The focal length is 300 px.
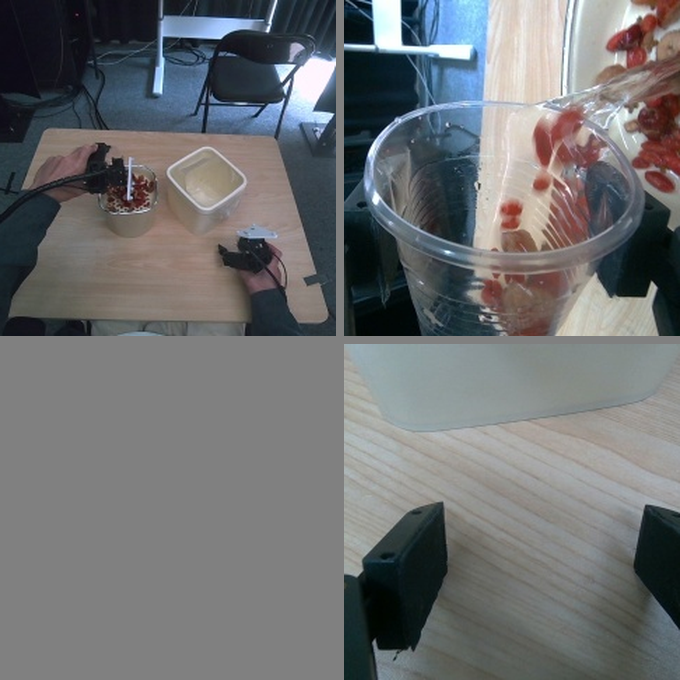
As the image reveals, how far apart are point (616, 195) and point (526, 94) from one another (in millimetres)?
296

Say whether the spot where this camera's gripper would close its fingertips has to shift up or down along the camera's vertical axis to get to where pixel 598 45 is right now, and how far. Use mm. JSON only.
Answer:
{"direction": "up", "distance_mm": 69}

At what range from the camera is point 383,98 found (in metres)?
1.881

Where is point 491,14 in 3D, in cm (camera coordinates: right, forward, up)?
(-2.8, 40.1, 20.2)

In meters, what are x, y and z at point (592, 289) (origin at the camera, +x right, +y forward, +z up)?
(0.084, 0.341, -0.129)

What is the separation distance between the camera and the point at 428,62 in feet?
6.185

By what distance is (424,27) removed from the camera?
1881mm

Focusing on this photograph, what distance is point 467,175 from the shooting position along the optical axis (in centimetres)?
13.8

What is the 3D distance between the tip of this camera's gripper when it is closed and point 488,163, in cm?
2.5

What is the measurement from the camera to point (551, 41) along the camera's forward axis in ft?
1.083

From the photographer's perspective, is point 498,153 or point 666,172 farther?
point 666,172

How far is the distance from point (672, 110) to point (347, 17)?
1921mm

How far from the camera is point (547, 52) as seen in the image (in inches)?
13.30

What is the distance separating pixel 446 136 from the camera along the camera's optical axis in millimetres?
121

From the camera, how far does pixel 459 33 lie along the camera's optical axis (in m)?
1.579

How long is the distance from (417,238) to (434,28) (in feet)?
6.456

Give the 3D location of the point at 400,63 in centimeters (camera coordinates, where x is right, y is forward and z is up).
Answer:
(-72.1, 188.4, 67.9)

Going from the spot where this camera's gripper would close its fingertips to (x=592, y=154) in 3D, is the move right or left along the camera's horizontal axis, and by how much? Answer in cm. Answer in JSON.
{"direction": "right", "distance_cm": 3.4}

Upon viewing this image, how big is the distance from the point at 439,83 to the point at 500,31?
1534 mm

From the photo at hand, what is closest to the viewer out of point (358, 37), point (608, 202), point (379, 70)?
point (608, 202)

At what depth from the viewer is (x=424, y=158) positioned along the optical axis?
0.379 ft

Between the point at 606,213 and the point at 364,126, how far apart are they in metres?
2.026

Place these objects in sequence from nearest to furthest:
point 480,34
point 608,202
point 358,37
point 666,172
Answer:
point 608,202 < point 666,172 < point 480,34 < point 358,37

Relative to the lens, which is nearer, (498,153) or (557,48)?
(498,153)

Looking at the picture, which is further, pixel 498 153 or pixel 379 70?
pixel 379 70

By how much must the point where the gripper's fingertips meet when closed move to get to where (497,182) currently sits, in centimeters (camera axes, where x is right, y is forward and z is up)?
(0.2, 2.9, 0.1)

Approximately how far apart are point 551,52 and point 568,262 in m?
0.305
